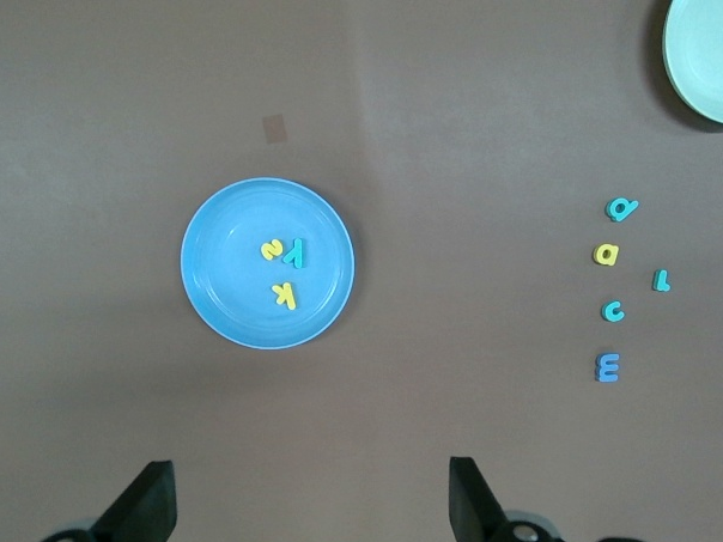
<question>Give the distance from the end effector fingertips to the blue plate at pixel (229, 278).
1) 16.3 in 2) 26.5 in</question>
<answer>1)</answer>
